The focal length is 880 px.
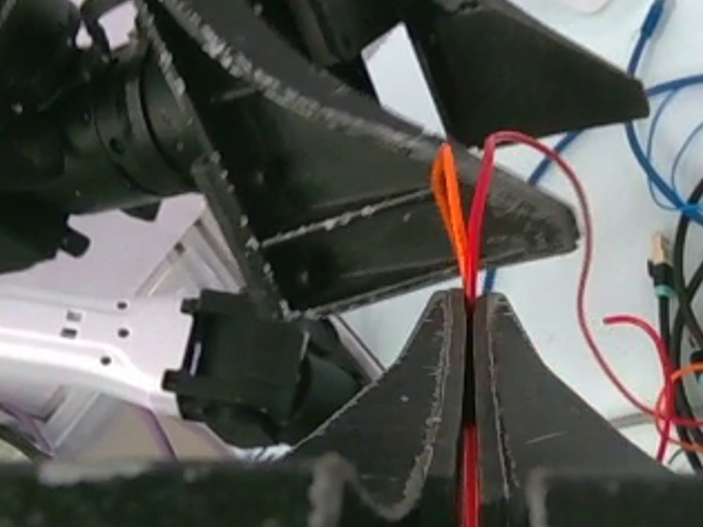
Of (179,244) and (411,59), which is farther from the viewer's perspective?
(179,244)

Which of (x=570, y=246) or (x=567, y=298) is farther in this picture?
(x=567, y=298)

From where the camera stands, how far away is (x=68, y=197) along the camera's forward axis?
0.320 metres

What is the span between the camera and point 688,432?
0.452 meters

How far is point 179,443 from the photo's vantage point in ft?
2.533

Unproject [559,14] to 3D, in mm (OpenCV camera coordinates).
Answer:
(166, -199, 674)

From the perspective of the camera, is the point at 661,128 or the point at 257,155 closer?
the point at 257,155

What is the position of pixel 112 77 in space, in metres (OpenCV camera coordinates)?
(-0.075, -0.059, 0.286)

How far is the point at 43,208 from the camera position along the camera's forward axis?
1.090ft

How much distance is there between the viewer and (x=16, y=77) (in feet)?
0.904

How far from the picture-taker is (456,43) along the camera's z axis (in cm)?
29.3

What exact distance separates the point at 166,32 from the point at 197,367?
0.343 meters

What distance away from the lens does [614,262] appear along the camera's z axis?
54.4 centimetres

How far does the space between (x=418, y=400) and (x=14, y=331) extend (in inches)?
18.76

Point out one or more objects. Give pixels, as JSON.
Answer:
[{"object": "thin orange wire", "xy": [447, 206]}, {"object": "thin red wire", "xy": [474, 496]}]

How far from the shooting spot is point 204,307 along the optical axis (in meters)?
0.544

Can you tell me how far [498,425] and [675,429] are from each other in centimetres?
41.7

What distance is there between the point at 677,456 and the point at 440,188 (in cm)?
32.6
